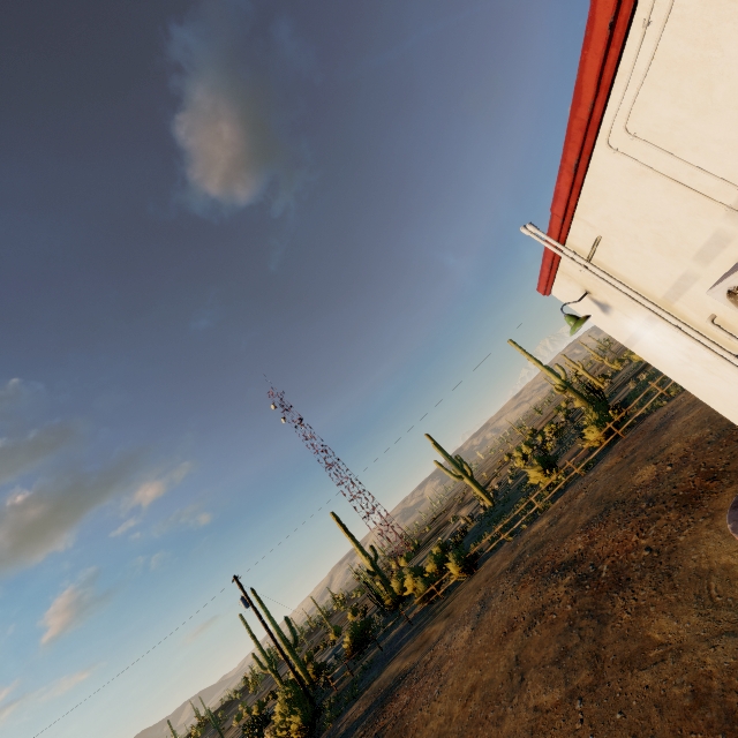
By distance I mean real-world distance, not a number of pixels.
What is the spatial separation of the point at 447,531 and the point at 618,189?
70.6 metres

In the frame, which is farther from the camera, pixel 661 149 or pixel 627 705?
pixel 627 705

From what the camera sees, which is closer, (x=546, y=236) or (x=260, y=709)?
(x=546, y=236)

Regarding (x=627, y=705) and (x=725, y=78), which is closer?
(x=725, y=78)

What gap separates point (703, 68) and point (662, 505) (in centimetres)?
941

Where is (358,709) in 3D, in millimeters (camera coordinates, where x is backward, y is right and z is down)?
(-15438, -458, 14256)

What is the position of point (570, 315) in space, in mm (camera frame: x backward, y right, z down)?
(-5996, 3270, -871)

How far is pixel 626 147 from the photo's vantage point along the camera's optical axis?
318cm

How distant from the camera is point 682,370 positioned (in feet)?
19.2

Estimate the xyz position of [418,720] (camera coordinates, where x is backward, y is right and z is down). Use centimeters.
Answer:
(-998, 133, 949)

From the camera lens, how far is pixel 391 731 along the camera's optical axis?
10.9 meters

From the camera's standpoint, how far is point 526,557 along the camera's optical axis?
45.4ft

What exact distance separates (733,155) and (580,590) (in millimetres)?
9142

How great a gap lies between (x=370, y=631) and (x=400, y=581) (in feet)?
17.5

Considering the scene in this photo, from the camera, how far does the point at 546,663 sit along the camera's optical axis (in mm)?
7254

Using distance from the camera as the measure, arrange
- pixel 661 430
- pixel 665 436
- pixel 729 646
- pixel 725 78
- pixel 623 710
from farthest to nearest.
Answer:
pixel 661 430 > pixel 665 436 > pixel 623 710 > pixel 729 646 > pixel 725 78

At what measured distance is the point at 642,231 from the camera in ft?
12.8

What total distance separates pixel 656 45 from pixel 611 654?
8.01 metres

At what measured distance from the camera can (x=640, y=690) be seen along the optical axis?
5078mm

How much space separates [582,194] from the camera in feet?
13.5

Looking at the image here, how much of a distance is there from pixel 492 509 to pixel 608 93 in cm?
3543

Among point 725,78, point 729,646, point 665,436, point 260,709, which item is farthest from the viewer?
point 260,709

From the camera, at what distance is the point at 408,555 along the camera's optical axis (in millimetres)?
75812
